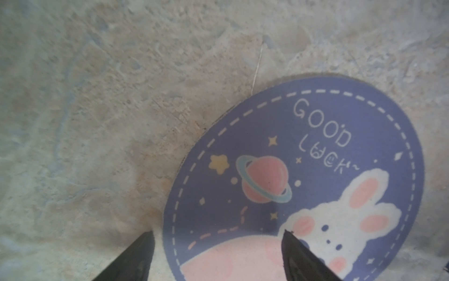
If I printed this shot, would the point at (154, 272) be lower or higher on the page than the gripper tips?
Lower.
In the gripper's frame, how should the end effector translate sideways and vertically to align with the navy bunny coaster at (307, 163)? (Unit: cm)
5.1 cm to the right / 3.8 cm up.
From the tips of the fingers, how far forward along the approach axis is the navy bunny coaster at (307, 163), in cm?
~1.4 cm.
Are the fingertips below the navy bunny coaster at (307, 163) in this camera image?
Yes.
